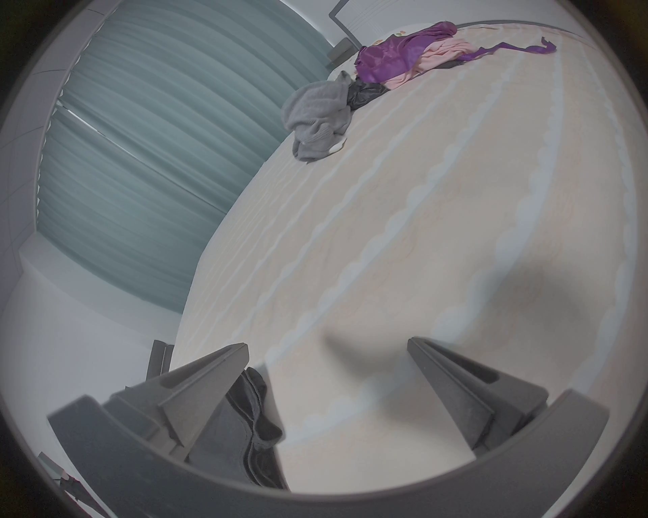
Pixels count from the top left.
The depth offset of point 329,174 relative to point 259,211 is -7.3 in.
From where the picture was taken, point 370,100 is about 12.0 in away.
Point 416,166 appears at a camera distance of 5.4 in.
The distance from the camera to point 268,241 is 11.4 in.
